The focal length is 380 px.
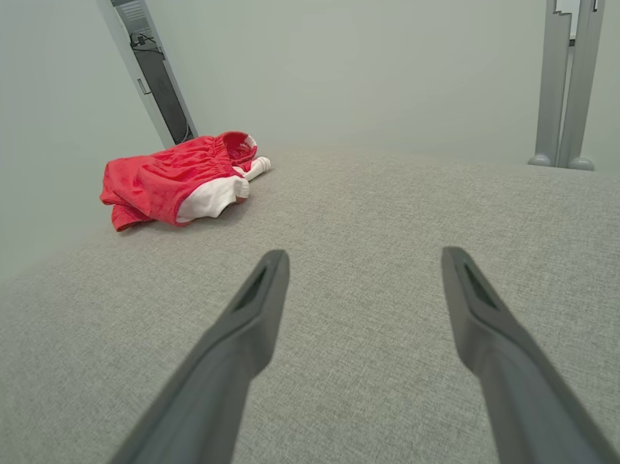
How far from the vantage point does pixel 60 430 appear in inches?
10.01

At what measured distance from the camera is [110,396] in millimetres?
260

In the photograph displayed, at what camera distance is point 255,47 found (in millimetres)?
891

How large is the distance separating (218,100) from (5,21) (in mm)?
465

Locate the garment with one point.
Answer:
(174, 176)

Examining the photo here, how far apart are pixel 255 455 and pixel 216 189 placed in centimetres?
25.1

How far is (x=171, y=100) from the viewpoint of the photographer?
114.9 centimetres

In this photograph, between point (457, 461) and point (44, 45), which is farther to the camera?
point (44, 45)

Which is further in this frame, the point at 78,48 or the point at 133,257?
the point at 78,48

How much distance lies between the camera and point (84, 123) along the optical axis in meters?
0.825

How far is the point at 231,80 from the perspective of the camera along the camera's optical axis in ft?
3.259

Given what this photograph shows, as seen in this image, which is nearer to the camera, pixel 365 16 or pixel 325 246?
pixel 325 246

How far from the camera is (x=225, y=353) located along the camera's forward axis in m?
0.076

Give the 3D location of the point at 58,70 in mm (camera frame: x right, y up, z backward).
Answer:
(-488, 315, -776)

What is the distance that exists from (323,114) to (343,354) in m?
0.737

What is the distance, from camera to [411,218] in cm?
32.1

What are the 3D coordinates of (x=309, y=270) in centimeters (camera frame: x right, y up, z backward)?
(0.0, -3.0, -29.7)

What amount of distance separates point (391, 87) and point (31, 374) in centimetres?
69.7
